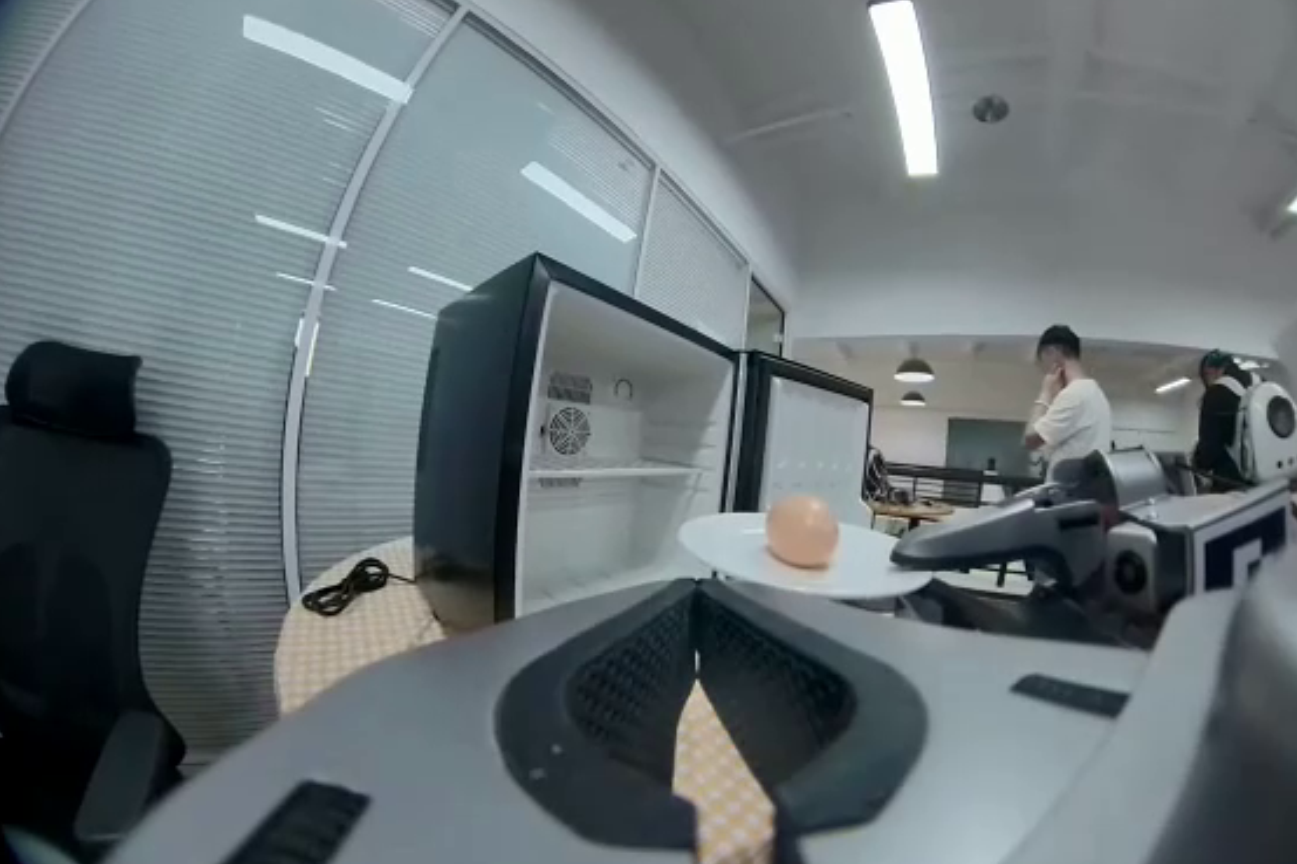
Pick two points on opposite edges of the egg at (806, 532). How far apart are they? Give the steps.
Actual size ~ 4.3 cm
Endpoints: (766, 532), (839, 532)
Size in pixels = 839 - 766 = 73 px
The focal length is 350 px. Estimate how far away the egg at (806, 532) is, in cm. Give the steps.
Distance = focal length * actual size / size in pixels = 350 * 4.3 / 73 = 20.6 cm
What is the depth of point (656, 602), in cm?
9.4
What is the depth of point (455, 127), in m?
0.812
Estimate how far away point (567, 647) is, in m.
0.070
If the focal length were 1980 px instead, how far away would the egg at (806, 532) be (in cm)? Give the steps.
Distance = focal length * actual size / size in pixels = 1980 * 4.3 / 73 = 116.6 cm
